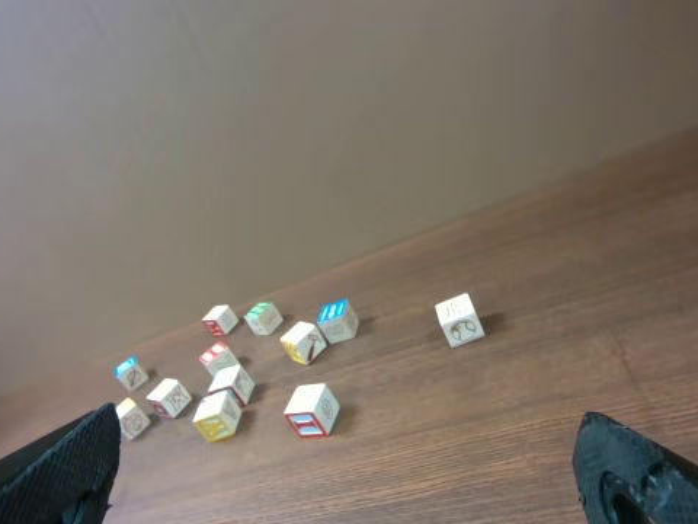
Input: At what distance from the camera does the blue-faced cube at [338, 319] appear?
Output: It's about 47.3cm away.
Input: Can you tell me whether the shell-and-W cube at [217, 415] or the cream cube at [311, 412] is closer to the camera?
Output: The cream cube is nearer the lens.
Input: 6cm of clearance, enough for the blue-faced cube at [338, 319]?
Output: Yes.
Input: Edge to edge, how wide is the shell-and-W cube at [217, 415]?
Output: Looks like 4.2cm.
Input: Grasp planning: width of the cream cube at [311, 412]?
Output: Approximately 3.9cm.
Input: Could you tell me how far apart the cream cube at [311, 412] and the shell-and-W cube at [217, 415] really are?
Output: Around 10.9cm, point to point.
